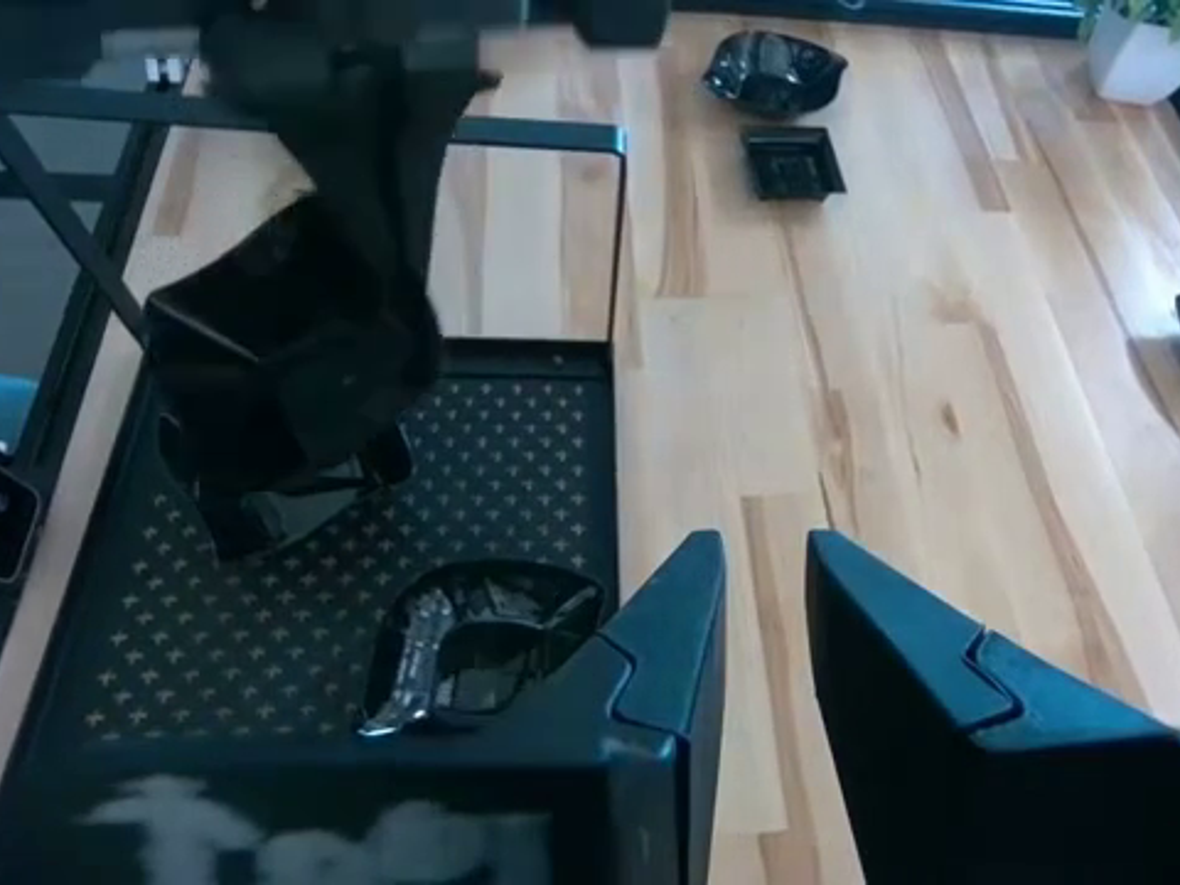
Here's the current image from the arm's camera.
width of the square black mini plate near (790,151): 5.9 cm.
